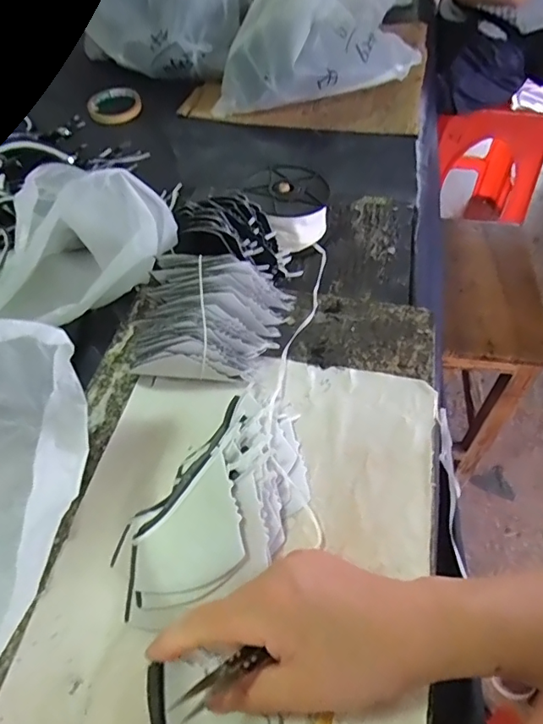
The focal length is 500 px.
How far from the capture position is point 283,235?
20.68 inches

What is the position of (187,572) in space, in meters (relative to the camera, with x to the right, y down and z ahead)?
(-0.053, 0.133, 0.317)

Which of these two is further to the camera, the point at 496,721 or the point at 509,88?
the point at 509,88

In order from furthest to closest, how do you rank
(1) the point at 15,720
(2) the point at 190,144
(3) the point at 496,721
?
(2) the point at 190,144, (3) the point at 496,721, (1) the point at 15,720

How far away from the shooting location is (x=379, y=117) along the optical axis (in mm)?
758

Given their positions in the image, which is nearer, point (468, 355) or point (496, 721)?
point (496, 721)

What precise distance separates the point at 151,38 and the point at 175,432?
0.691 meters

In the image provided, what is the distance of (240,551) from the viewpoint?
0.321m

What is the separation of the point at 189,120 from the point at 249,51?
13.3cm

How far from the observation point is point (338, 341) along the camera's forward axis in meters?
0.470

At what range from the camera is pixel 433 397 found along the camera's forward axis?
1.401ft

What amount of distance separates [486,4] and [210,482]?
126.7 cm

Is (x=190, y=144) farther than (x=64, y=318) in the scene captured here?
Yes

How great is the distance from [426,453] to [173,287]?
24.9 centimetres

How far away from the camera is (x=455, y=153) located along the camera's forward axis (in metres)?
1.428

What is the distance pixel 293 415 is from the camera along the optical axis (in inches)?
16.39

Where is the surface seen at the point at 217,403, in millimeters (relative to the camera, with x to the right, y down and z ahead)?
(-46, 35, 424)

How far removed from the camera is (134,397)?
43.1 cm

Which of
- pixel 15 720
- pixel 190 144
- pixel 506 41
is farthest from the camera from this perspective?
pixel 506 41

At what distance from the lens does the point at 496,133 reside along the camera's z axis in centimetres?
136.2

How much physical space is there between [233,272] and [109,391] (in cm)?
15.0

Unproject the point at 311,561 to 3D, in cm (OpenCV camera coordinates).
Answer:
(2.3, 11.2, 28.1)

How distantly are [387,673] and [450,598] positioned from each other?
0.054 meters
